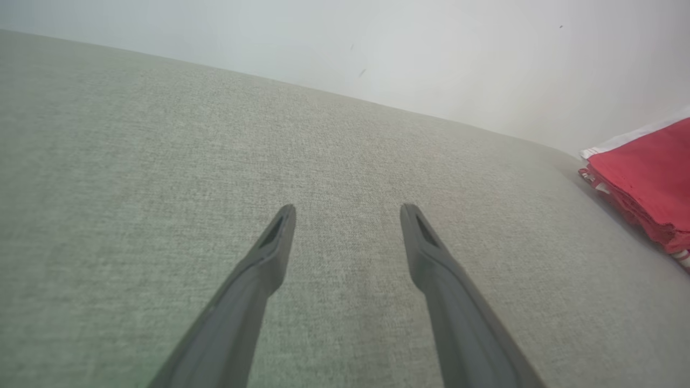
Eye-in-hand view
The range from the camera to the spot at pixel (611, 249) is 0.232 m.
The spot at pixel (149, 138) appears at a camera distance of 0.147 m.
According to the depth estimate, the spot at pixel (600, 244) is 0.228 m from the camera.
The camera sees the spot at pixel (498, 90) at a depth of 0.580 m.
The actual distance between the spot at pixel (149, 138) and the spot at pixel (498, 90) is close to 0.670 m.
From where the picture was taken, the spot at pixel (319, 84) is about 0.490 m away.
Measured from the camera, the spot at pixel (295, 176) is 0.161 m away.
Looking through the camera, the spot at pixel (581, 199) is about 0.296 m away.
